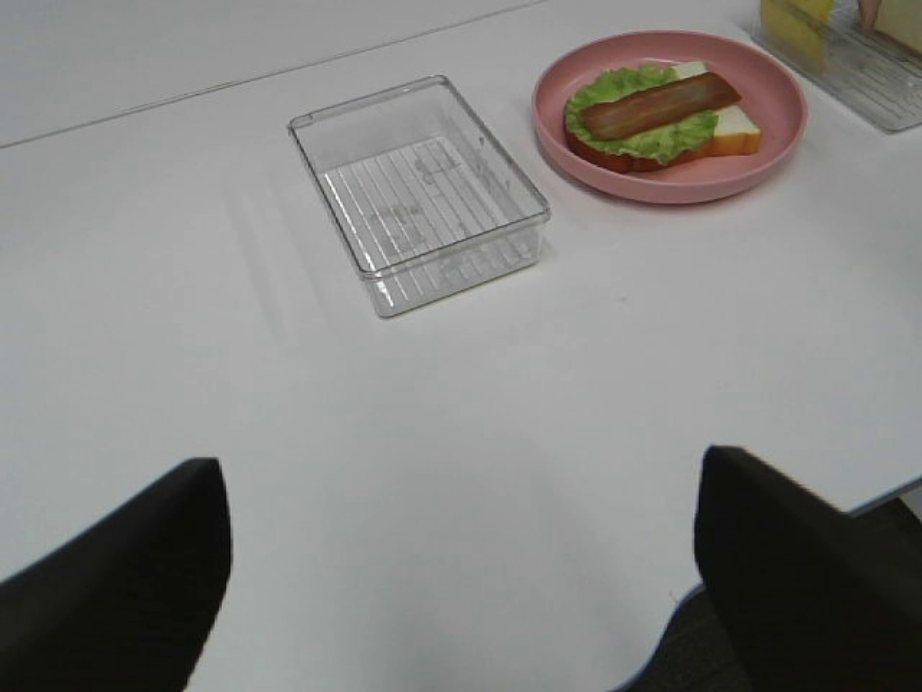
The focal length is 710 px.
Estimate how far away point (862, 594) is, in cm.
7.7
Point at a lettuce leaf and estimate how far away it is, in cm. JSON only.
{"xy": [664, 143], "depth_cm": 53.6}
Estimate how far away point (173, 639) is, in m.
0.10
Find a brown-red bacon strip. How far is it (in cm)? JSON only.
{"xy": [649, 108], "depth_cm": 55.5}
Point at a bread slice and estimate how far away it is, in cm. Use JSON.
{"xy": [738, 136], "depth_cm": 54.3}
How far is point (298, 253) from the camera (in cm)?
52.4
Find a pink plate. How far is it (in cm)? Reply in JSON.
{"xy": [772, 101], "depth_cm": 57.7}
